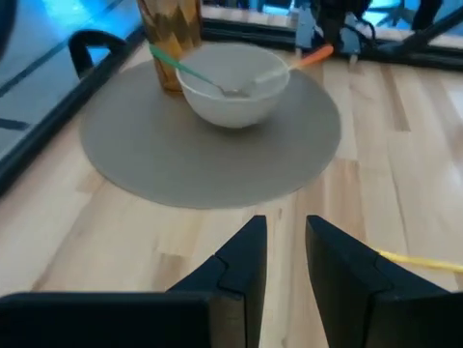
Would pulling the green handle @ (157, 52) to the left bring it closer to the centre of the photo? no
If the camera rolled a half turn around its lens axis, which side of the image would the green handle @ (157, 52) be on, left or right? right
